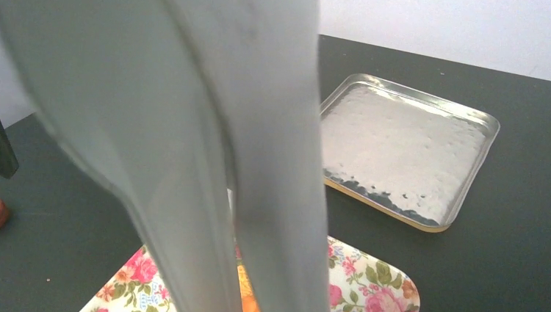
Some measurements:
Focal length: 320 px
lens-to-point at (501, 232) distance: 270 mm
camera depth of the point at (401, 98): 409 mm
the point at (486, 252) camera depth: 258 mm
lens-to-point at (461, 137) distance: 349 mm
